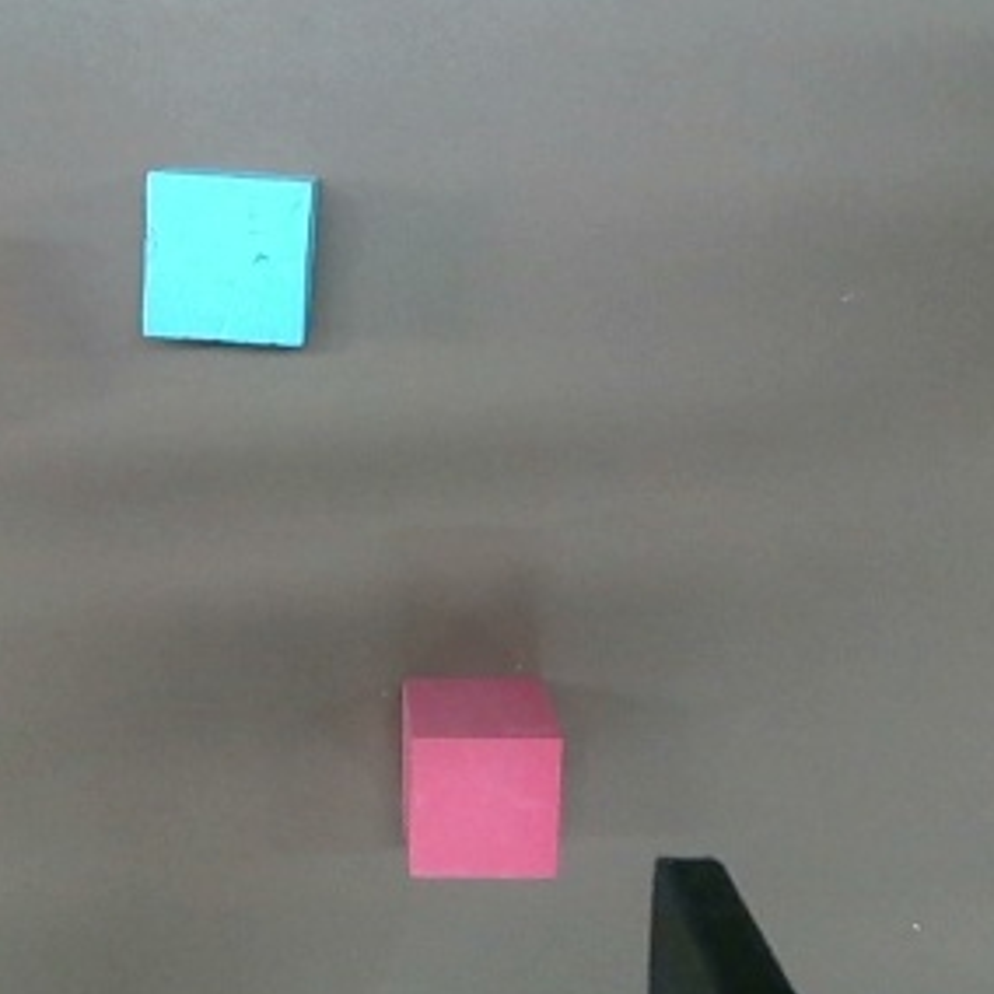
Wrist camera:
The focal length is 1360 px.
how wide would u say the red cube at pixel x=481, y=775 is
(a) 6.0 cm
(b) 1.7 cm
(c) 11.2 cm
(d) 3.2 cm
a

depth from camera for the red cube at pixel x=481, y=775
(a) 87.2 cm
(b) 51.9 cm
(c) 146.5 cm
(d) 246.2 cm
b

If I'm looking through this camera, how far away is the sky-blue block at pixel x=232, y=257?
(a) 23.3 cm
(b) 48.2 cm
b

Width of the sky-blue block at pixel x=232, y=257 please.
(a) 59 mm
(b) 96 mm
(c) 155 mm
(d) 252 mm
a

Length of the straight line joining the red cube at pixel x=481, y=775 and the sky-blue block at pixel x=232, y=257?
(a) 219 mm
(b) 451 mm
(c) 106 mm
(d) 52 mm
a

